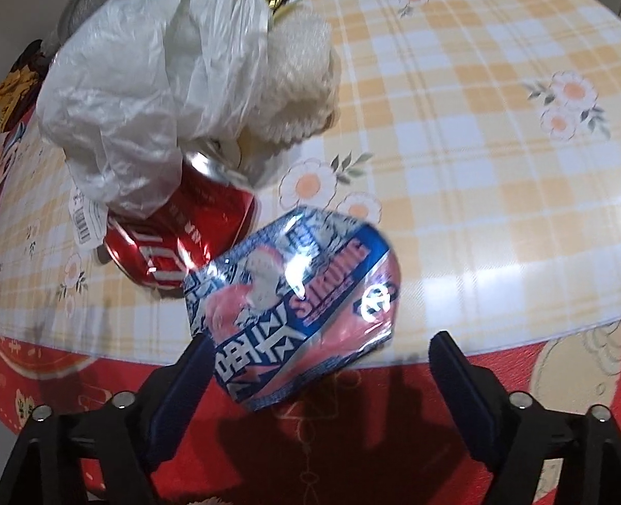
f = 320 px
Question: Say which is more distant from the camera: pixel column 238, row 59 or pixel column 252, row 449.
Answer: pixel column 252, row 449

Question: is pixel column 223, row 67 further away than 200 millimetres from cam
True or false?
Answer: false

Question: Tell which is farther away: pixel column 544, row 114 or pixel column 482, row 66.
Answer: pixel column 482, row 66

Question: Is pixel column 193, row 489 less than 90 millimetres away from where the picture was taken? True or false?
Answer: false

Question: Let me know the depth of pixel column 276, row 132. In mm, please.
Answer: 200

